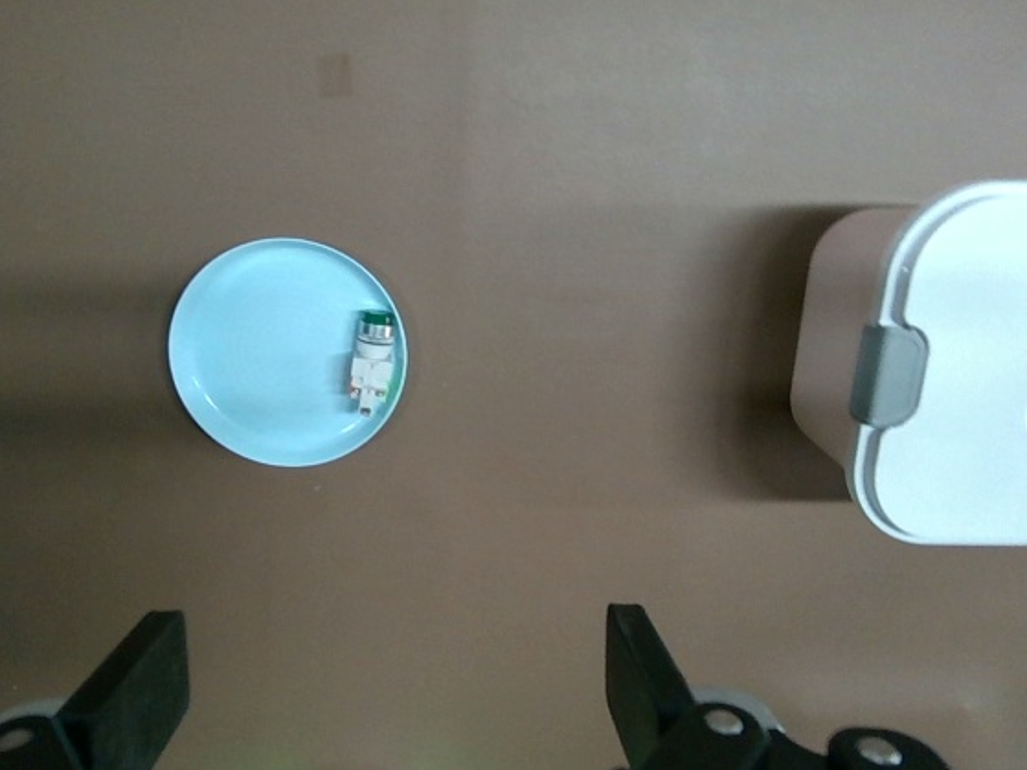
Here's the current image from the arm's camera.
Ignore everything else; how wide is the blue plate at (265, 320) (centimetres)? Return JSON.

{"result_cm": 18.6}

